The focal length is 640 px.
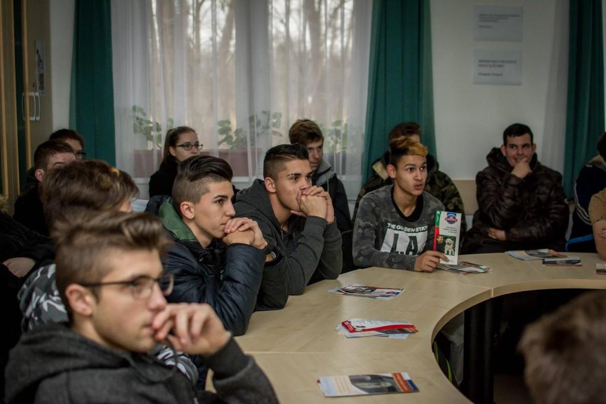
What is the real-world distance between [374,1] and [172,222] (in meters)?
3.49

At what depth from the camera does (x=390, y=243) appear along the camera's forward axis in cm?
355

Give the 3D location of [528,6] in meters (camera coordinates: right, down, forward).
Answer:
(1.93, -1.67, 5.44)

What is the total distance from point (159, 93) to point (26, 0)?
1.19 m

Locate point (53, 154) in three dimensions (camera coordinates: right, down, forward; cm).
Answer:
(-142, -27, 362)

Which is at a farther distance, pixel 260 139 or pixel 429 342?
pixel 260 139

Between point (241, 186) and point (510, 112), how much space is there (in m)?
2.41

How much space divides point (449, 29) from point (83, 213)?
4234 millimetres

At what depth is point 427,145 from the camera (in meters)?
5.39

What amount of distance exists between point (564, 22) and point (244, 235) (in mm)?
4363

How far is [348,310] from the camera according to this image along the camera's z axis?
7.91 feet

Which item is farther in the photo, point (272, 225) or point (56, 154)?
point (56, 154)

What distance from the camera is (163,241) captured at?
1.35 m

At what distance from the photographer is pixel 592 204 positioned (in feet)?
11.8

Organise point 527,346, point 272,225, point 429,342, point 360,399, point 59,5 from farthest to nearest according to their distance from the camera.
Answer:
point 59,5 → point 272,225 → point 429,342 → point 360,399 → point 527,346

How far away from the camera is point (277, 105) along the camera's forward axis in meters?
5.26

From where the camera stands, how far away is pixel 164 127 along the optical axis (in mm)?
5164

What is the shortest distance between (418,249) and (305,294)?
1.07 meters

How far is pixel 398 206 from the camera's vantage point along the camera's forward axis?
362cm

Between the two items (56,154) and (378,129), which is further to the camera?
(378,129)

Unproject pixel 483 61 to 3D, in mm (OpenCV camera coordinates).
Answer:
(1546, -1198, 5441)

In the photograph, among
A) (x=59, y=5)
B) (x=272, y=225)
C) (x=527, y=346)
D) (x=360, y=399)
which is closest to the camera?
(x=527, y=346)

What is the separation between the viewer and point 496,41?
17.8ft
